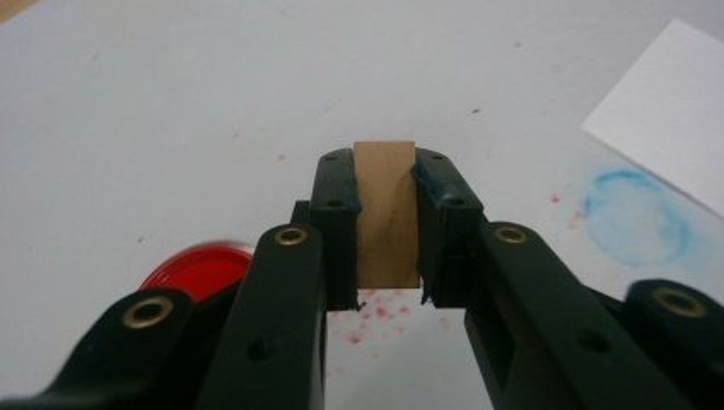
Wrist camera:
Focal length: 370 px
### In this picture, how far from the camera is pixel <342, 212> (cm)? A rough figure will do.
around 8 cm

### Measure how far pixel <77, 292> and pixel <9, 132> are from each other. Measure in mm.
around 125 mm

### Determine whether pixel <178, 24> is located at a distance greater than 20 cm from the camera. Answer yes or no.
yes

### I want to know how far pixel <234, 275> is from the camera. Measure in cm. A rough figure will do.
around 17 cm

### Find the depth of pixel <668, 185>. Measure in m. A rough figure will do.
around 0.18 m

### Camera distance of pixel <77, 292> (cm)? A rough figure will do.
around 18 cm

